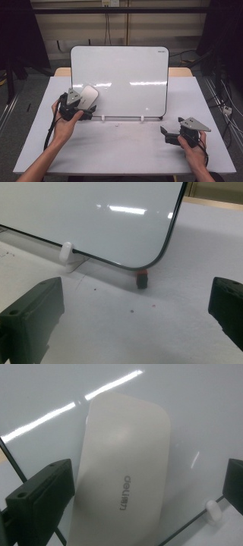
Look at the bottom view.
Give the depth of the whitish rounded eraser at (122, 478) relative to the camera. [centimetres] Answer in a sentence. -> Looking through the camera, the whitish rounded eraser at (122, 478) is about 11.4 centimetres away.
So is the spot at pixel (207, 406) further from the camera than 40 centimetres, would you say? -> No
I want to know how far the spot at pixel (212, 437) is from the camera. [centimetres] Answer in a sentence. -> Along the camera's viewing axis, the spot at pixel (212, 437) is 15.9 centimetres out.
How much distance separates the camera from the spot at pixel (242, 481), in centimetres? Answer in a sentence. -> The distance from the camera to the spot at pixel (242, 481) comes out to 7.6 centimetres.
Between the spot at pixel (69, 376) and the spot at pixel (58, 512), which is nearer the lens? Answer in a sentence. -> In the depth comparison of the spot at pixel (58, 512) and the spot at pixel (69, 376), the closer one is the spot at pixel (58, 512).
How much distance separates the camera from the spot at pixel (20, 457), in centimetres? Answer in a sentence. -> Relative to the camera, the spot at pixel (20, 457) sits at a depth of 12.2 centimetres.
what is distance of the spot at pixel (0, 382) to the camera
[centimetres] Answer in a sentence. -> Measured from the camera, the spot at pixel (0, 382) is 11.8 centimetres away.
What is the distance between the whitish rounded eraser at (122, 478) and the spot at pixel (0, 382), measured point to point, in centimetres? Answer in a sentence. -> A string stretched from the whitish rounded eraser at (122, 478) to the spot at pixel (0, 382) would measure 10.7 centimetres.
